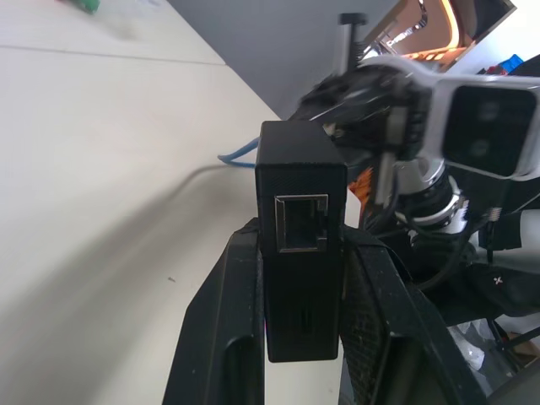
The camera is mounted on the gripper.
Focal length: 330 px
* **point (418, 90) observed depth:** 0.171 meters
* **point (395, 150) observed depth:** 0.176 meters
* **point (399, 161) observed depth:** 0.191 meters
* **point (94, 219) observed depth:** 0.217 meters
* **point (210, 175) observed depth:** 0.348 meters
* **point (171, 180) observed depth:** 0.299 meters
